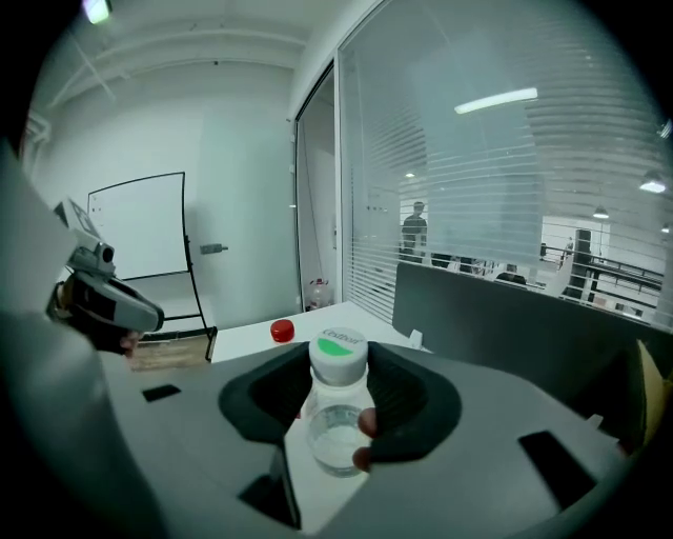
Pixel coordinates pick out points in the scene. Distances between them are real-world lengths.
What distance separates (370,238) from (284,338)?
567mm

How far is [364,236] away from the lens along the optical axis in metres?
0.707

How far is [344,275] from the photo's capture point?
2.729 feet

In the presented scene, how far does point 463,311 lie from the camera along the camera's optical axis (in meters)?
0.314

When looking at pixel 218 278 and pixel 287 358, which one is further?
pixel 218 278

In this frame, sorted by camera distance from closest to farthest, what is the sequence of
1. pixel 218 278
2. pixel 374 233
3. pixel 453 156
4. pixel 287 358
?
pixel 287 358
pixel 453 156
pixel 374 233
pixel 218 278

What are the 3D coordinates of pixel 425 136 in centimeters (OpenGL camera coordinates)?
(27.4, 40.4, -37.9)

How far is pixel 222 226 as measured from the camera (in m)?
1.196

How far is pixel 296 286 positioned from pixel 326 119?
2.310m

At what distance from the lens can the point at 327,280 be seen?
6.876ft

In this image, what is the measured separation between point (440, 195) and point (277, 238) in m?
1.425

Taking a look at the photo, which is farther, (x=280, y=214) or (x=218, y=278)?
(x=280, y=214)

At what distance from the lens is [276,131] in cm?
128.5

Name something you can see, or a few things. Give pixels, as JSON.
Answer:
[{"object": "bottle", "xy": [337, 426]}]

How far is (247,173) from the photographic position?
123.1 centimetres

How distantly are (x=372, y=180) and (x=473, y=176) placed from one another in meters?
0.392

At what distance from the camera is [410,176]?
46.2cm

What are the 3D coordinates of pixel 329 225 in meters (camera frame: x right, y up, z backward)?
(-0.110, 0.514, -2.039)
